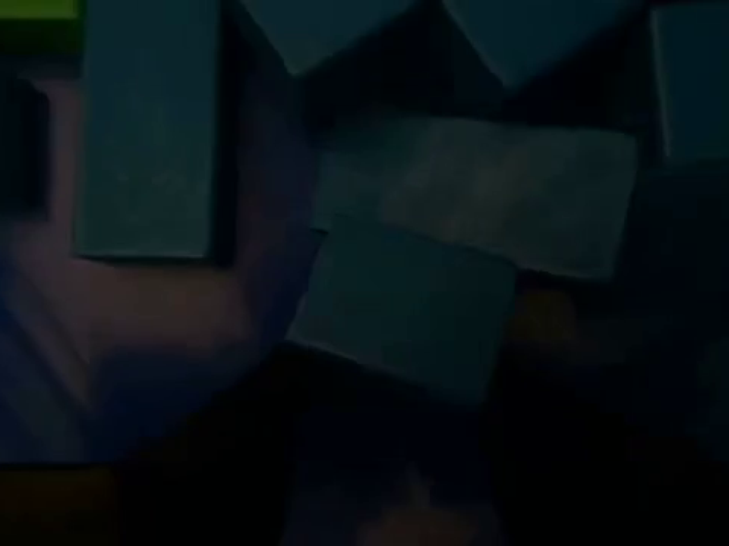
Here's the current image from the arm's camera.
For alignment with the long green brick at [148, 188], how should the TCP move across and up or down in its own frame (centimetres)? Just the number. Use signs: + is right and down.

-4.6, -3.8

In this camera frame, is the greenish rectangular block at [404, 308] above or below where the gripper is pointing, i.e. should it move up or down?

up

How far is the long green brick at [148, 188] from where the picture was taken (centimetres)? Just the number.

9.2

